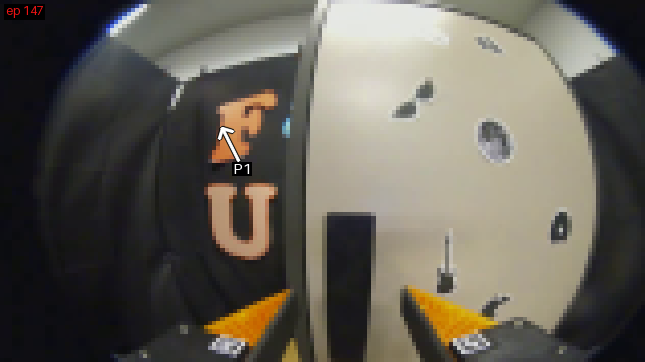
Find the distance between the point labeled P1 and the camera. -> 81.9 centimeters.
